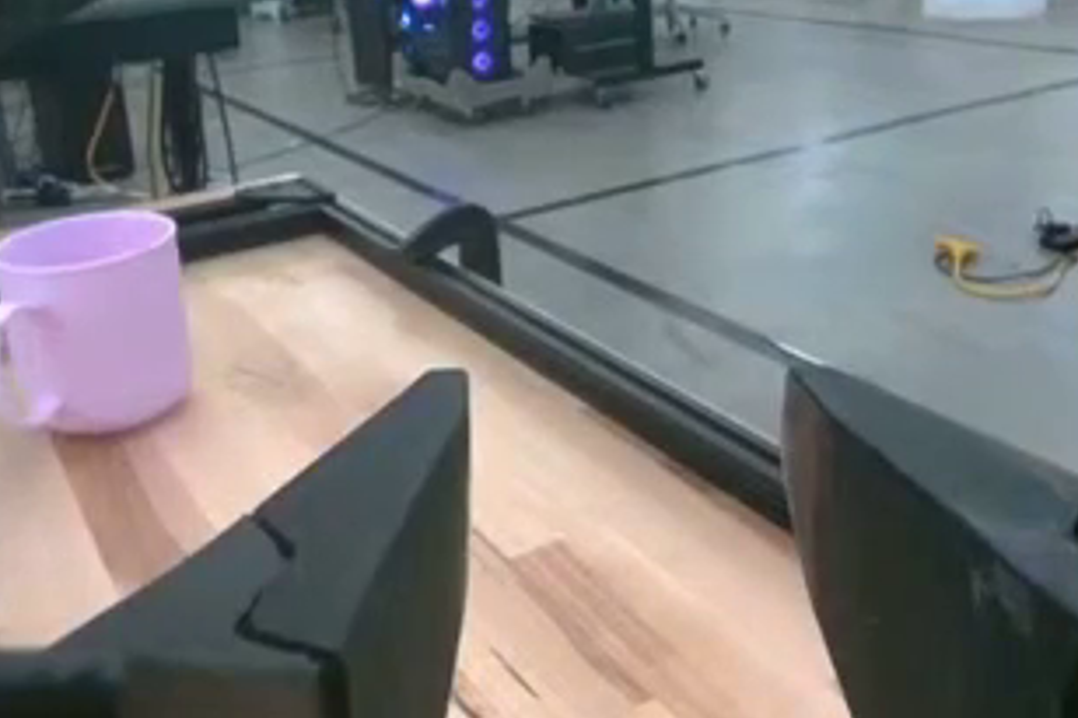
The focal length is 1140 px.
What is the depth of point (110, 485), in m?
0.50
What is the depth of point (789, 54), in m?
5.49
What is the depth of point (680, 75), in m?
5.28
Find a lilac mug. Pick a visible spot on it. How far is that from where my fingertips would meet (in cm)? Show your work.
Where the fingertips would meet: pixel (628, 404), depth ≈ 10.9 cm
Lilac mug: pixel (99, 320), depth ≈ 52.0 cm
Forward = object depth − fingertip depth = 52.0 − 10.9 = 41.1 cm
Right of the fingertips ≈ -20.3 cm
Down from the fingertips ≈ 3.2 cm
Distance = √(forward² + right² + down²) = √(41.1² + (-20.3)² + 3.2²) = 46.0 cm
